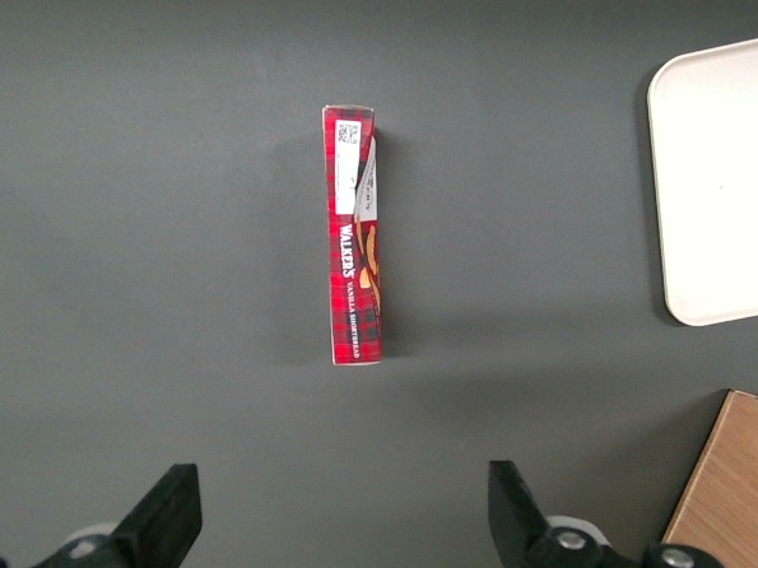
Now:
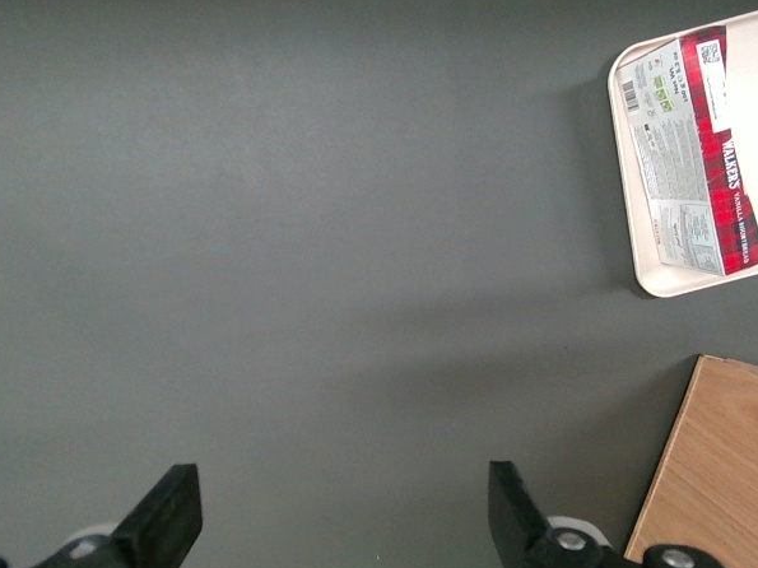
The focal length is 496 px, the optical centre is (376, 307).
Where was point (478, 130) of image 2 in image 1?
[506, 138]
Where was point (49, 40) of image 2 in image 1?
[70, 23]
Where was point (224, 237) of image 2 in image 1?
[235, 235]
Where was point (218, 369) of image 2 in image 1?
[220, 371]
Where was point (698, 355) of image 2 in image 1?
[728, 390]
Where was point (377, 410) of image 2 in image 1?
[382, 425]
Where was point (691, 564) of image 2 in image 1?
on the gripper
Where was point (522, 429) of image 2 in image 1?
[534, 455]
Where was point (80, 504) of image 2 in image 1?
[72, 500]
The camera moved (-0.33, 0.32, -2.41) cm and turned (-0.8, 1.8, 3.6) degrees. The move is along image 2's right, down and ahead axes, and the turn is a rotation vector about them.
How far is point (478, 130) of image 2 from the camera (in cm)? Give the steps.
In image 1: (506, 138)
Lens distortion: small
With the camera's turn undone = (506, 138) rotated by (0.8, -1.8, -3.6) degrees = (479, 124)
Parallax in y = 124 - 130 = -6 px, too small to triangulate
Depth by eye ~ 51.0 cm
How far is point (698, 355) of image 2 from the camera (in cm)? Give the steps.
In image 1: (728, 390)
Lens distortion: small
With the camera's turn undone = (728, 390) rotated by (0.8, -1.8, -3.6) degrees = (709, 360)
Parallax in x = 709 - 698 = 11 px
Pixels from centre = 709 - 376 = 333 px
Depth = (focal length * move right - pixels from centre * move ahead) / parallax = (496 * (-0.33) - 333 * (-2.41)) / 11 = (-163.68 - (-802.53)) / 11 = 638.85 / 11 = 58.1 cm
